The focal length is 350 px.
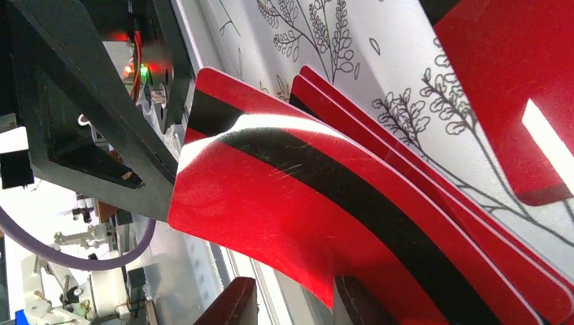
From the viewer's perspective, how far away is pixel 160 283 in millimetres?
434

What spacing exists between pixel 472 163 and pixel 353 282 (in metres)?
0.040

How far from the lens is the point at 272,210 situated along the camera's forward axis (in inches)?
3.49

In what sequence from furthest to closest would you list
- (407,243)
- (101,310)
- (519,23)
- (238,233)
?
(101,310) > (238,233) > (407,243) > (519,23)

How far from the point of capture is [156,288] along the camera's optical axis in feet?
1.559

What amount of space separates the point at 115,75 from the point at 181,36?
0.335 ft

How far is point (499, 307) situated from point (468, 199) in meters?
0.020

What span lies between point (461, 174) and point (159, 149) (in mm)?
79

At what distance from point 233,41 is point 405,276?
115 mm

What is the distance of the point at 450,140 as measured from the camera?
6.6cm

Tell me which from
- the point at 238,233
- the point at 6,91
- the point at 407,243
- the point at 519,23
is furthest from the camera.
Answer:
the point at 6,91

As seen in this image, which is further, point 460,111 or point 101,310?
point 101,310

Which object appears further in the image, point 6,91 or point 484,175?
point 6,91

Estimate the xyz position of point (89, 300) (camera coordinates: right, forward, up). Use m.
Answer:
(-0.453, 0.796, -0.316)

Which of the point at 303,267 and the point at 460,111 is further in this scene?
the point at 303,267

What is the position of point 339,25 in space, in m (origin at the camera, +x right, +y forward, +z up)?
(0.013, 0.088, 0.034)

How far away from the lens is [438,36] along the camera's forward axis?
0.065m

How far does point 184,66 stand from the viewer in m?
0.193

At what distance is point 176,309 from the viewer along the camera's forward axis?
1.168 ft

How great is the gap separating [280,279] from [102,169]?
78 mm

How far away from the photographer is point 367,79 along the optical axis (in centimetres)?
8.2

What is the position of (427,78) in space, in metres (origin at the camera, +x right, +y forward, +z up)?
(0.028, 0.068, 0.017)

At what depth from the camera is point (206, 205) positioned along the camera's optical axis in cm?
9.2
